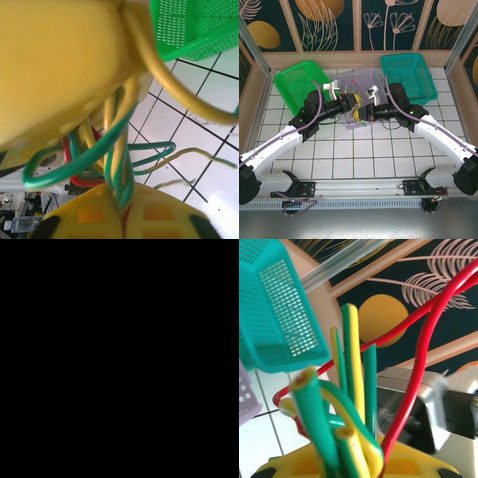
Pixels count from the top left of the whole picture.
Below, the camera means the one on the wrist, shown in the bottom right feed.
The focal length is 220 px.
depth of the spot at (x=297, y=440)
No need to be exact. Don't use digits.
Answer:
Nineteen inches.
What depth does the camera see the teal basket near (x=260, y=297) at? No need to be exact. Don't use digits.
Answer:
Twenty-two inches.
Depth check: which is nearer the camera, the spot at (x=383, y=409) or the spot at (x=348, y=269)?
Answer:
The spot at (x=383, y=409).
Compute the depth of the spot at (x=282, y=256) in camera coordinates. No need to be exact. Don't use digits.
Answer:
Twenty-three inches.
